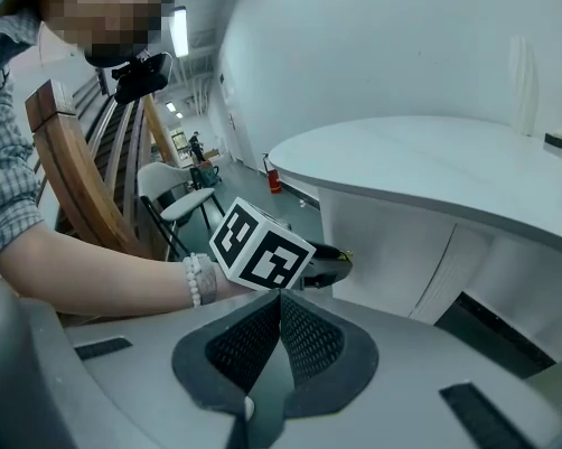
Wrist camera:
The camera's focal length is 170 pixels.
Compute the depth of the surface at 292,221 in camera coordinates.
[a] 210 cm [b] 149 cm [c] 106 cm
[b] 149 cm
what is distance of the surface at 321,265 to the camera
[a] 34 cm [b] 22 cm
[b] 22 cm
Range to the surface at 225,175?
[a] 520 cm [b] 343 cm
[b] 343 cm
